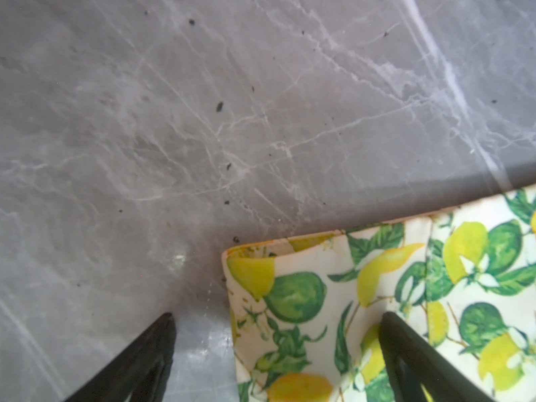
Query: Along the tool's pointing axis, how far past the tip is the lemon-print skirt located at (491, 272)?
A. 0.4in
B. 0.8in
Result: A
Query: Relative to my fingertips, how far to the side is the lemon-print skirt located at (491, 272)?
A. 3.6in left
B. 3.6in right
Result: B
